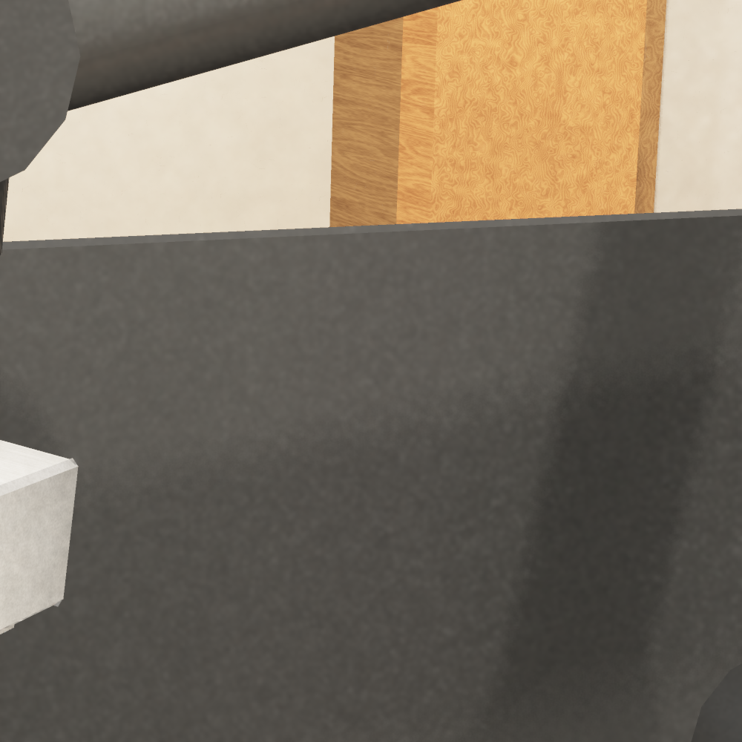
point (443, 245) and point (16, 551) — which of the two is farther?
point (443, 245)

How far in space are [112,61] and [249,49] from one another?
52 millimetres

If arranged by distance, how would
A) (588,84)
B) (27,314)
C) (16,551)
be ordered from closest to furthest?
(16,551)
(27,314)
(588,84)

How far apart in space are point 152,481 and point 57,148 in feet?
9.098

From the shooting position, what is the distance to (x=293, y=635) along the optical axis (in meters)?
1.028

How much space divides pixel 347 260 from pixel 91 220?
276.2cm

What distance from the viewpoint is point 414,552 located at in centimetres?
104.8

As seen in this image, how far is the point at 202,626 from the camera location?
1.006 m

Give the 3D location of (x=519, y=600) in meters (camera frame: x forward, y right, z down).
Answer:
(1.081, 0.076, 0.118)

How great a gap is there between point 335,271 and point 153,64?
11.57 inches

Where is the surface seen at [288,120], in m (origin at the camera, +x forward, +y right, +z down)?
(3.670, -0.144, -0.437)

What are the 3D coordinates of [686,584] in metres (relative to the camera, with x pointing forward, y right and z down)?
(1.126, 0.169, 0.114)

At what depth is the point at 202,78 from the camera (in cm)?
365.3

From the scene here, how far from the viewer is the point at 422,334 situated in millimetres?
1023

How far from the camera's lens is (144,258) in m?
0.952

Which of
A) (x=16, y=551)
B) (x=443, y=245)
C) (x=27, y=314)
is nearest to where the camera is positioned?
(x=16, y=551)

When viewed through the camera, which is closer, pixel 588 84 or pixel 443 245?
pixel 443 245

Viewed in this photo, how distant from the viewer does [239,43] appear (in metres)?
0.722

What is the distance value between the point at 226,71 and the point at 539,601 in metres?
2.664

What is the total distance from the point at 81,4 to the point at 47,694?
40.0 cm

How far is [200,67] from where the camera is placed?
2.390 ft

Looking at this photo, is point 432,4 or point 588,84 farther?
point 588,84

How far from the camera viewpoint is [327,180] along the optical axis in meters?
3.694
